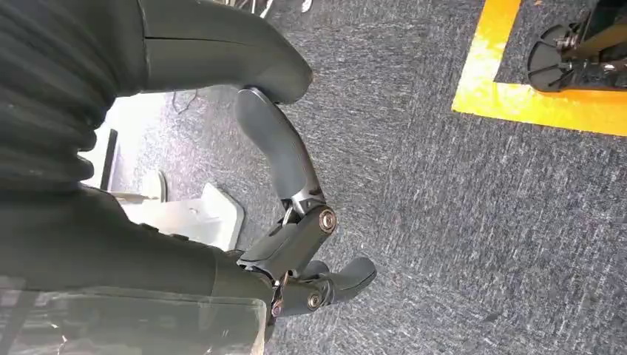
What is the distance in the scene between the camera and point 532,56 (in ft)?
1.614

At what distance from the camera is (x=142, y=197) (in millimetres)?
1509

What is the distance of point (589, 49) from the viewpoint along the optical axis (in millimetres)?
376

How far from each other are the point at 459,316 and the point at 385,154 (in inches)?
12.98

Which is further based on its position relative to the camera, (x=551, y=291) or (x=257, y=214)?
(x=257, y=214)

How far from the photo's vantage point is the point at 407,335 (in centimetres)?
60.0

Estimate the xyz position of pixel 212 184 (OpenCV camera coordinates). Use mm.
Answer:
(-371, 17, 1172)

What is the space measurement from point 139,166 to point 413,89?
1.590 m

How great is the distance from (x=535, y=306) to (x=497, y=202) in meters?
0.161

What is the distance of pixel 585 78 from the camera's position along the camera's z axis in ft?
1.434

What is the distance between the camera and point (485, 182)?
20.96 inches

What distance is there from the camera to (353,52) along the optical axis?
758mm

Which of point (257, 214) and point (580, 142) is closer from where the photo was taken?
point (580, 142)

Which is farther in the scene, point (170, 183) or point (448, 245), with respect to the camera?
point (170, 183)

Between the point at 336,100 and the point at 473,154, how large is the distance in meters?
0.356

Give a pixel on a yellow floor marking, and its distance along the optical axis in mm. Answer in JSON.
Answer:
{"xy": [517, 97], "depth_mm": 511}

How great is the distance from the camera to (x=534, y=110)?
49.4 cm

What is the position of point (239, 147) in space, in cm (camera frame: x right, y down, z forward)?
(-24.8, -10.8, 107.1)
